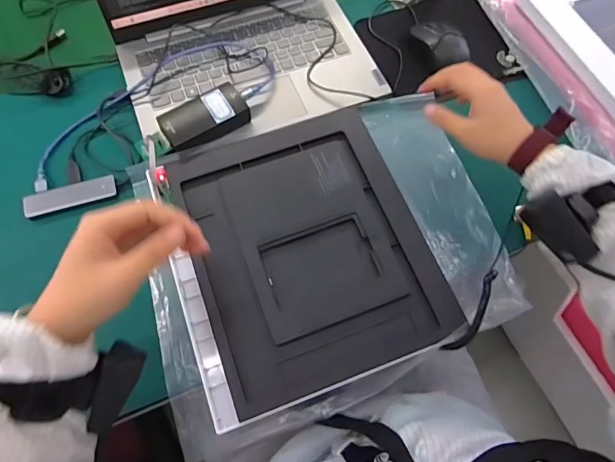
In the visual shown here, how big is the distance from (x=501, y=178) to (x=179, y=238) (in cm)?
40.2

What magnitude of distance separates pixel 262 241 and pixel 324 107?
20.7 centimetres

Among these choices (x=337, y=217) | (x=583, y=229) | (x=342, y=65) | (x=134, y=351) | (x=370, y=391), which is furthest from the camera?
(x=342, y=65)

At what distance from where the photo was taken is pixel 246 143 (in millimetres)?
530

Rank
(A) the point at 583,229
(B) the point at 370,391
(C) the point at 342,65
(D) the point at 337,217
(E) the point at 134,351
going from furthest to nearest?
(C) the point at 342,65, (D) the point at 337,217, (B) the point at 370,391, (A) the point at 583,229, (E) the point at 134,351

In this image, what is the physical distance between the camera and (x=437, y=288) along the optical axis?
458 millimetres

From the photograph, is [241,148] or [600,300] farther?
[241,148]

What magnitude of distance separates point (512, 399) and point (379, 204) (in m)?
1.030

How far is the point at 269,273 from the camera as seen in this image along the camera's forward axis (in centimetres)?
46.7

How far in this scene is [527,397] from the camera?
1.212 metres

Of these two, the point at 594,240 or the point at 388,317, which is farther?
the point at 388,317

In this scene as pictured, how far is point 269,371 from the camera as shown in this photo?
428 millimetres

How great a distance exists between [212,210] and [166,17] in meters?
0.324

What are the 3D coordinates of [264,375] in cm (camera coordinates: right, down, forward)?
(-4.2, 14.3, 42.6)

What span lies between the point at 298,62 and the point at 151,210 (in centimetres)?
37.6

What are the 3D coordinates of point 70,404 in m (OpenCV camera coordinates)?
(-0.181, 0.132, 0.328)

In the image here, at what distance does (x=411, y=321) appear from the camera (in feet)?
1.475

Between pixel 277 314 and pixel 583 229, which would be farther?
pixel 277 314

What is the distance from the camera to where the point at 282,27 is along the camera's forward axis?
632mm

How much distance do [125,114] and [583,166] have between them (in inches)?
20.42

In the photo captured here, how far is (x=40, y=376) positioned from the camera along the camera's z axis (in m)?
0.292

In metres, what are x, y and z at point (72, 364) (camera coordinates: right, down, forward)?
(-0.165, 0.093, 0.303)

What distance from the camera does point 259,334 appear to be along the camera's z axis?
0.440 meters
